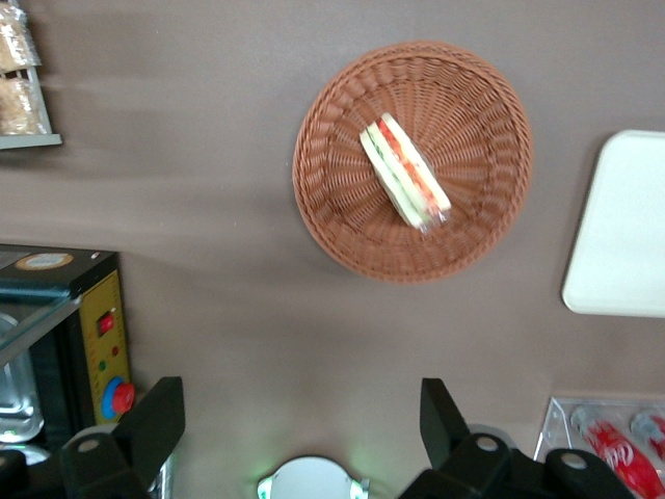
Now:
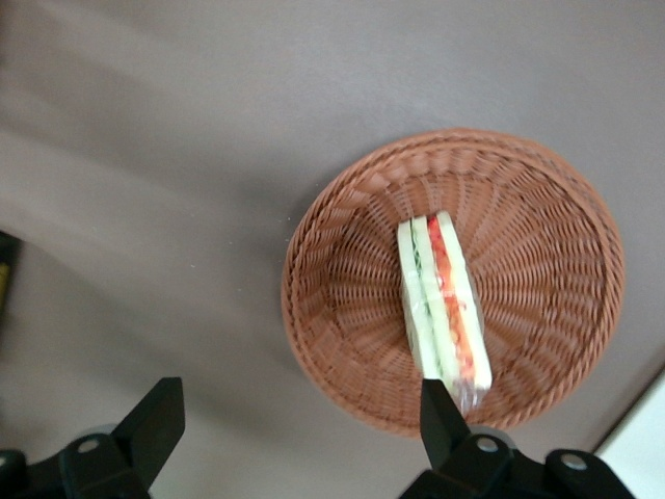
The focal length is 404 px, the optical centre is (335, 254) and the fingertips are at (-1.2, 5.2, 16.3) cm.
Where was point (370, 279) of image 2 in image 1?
[357, 182]
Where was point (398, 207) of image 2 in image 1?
[355, 123]
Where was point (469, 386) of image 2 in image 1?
[435, 211]
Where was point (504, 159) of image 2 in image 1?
[407, 60]
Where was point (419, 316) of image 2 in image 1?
[391, 183]
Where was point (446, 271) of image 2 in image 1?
[398, 149]
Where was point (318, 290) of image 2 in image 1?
[325, 203]
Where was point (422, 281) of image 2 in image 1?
[386, 161]
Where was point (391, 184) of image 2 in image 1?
[344, 110]
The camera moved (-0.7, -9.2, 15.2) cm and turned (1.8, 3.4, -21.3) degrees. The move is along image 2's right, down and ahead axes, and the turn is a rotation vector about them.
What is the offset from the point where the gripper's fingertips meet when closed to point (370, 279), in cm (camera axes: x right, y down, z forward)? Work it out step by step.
In image 1: (357, 182)
Lens distortion: small
With the camera's turn undone = (357, 182) rotated by (-1.8, -3.4, 21.3) degrees = (356, 203)
Disparity in y = 203 - 279 = -76 px
Pixels from centre = 203 - 254 = -51 px
Depth = (focal length * move down - pixels from centre * move ahead) / disparity = (404 * (-9.2) - (-51) * 15.2) / (-76) = (-3716.8 - (-775.2)) / (-76) = -2941.6 / (-76) = 38.7 cm
Right of the camera = (x - centre x) * depth / focal length = (370 - 335) * 38.7 / 404 = 3.4 cm
Down from the camera = (y - centre y) * depth / focal length = (279 - 254) * 38.7 / 404 = 2.4 cm
Offset = (right, down, depth) - fingertips = (3.4, 2.4, 38.7) - (-1.2, 5.2, 16.3) = (4.6, -2.8, 22.4) cm
If I closed now, would that point be between the fingertips? no
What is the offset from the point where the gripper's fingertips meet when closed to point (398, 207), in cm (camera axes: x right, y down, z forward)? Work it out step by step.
In image 1: (355, 123)
Lens distortion: small
With the camera's turn undone = (355, 123) rotated by (-1.8, -3.4, 21.3) degrees = (375, 149)
Disparity in y = 149 - 207 = -58 px
Pixels from centre = 149 - 254 = -105 px
Depth = (focal length * move down - pixels from centre * move ahead) / disparity = (404 * (-9.2) - (-105) * 15.2) / (-58) = (-3716.8 - (-1596)) / (-58) = -2120.8 / (-58) = 36.6 cm
Right of the camera = (x - centre x) * depth / focal length = (398 - 335) * 36.6 / 404 = 5.7 cm
Down from the camera = (y - centre y) * depth / focal length = (207 - 254) * 36.6 / 404 = -4.3 cm
Offset = (right, down, depth) - fingertips = (5.7, -4.3, 36.6) - (-1.2, 5.2, 16.3) = (6.9, -9.5, 20.3) cm
If I closed now, would that point be between the fingertips? no
